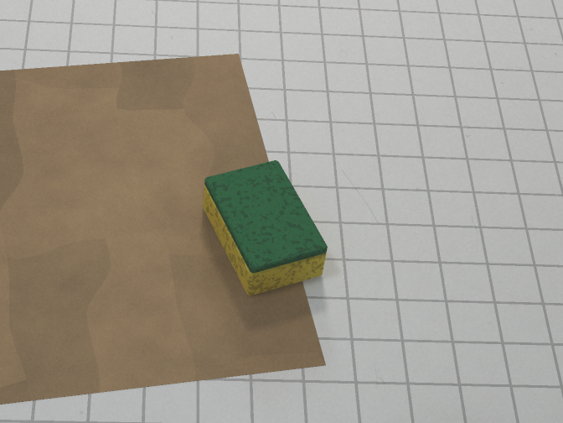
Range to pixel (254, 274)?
85.0 cm

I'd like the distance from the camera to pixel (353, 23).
106.9 cm

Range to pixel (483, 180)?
96.2 cm

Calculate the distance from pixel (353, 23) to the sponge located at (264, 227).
27.1 cm

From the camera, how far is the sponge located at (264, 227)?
86.8 cm

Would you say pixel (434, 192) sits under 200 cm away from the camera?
Yes

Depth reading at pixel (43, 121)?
95.8 cm

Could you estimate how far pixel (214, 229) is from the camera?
90.0 cm

